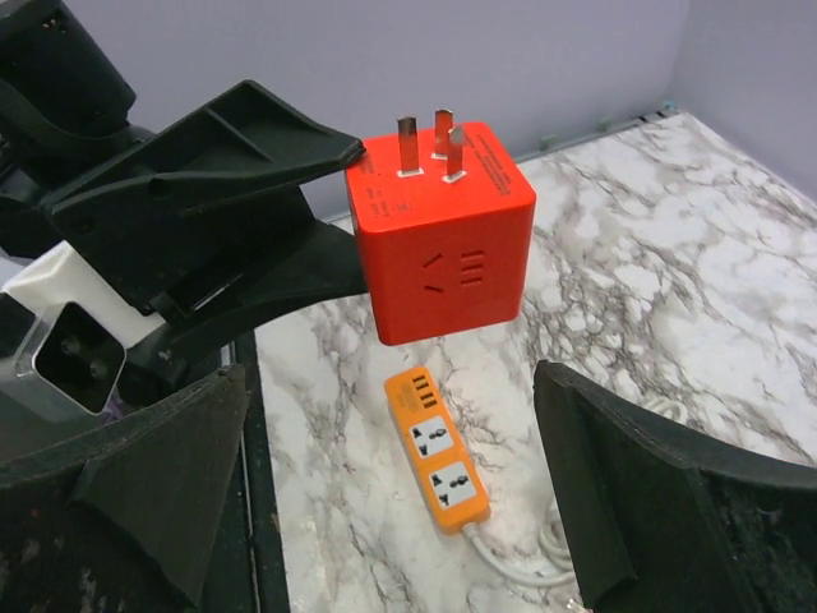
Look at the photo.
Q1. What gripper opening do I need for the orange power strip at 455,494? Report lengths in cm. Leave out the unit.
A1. 4.9

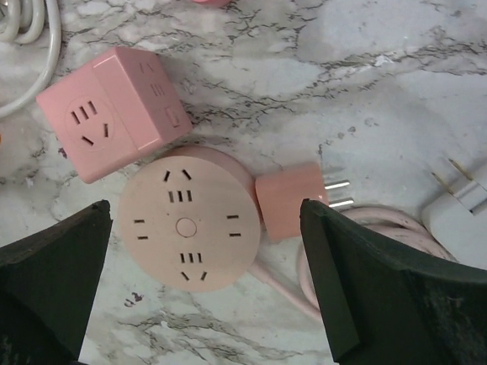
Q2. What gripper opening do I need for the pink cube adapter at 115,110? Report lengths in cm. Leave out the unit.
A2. 7.8

